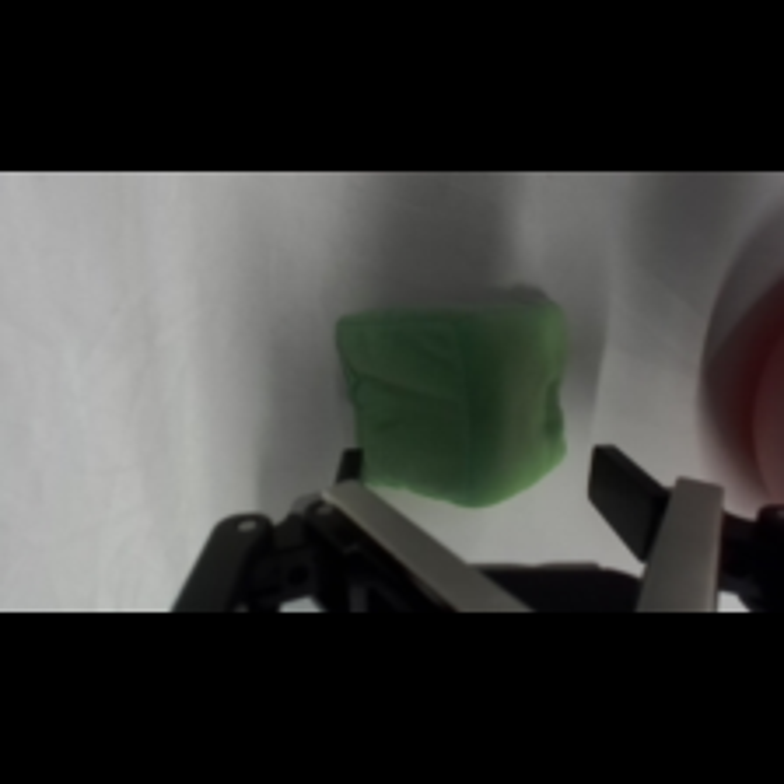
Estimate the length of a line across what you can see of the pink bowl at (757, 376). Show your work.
Actual span ≈ 11.8 cm
Edges: (742, 250), (742, 488)
Apparent span = 488 − 250 = 238 px
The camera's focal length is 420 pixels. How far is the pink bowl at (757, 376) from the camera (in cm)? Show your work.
Distance = focal length × actual span / apparent span = 420 × 11.8 / 238 = 20.8 cm
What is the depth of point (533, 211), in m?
0.180
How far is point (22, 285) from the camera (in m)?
0.180
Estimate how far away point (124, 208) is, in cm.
17.4
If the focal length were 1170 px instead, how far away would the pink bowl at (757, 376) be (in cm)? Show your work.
Distance = focal length × actual span / apparent span = 1170 × 11.8 / 238 = 58.0 cm
